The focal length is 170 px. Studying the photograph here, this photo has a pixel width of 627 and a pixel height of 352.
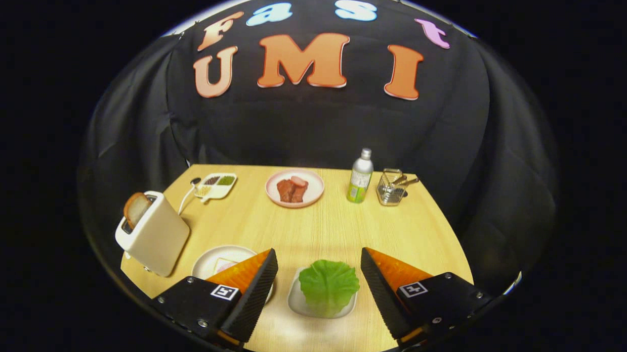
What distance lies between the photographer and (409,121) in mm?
572

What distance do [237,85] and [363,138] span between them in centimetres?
63.9

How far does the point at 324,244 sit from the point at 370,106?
1.907ft

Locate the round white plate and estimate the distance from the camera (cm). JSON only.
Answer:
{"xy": [213, 259], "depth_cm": 29.6}

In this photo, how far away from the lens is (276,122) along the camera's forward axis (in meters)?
0.691

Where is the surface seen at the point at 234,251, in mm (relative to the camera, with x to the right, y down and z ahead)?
(-191, 202, 325)

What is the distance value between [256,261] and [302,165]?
2.277ft

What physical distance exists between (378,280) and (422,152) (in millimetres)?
749

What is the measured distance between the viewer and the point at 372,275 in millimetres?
101

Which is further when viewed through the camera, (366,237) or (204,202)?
(204,202)

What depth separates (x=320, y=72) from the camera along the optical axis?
0.520m

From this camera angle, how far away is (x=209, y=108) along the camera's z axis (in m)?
0.696

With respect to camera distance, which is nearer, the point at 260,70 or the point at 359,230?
the point at 359,230

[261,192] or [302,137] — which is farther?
[302,137]

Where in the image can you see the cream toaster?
(155,234)

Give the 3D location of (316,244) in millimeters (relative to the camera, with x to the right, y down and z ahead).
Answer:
(6, 195, 380)

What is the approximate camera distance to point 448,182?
0.664m

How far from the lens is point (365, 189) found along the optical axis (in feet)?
1.577

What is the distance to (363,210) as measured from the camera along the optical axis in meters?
0.495

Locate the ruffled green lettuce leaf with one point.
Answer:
(328, 286)
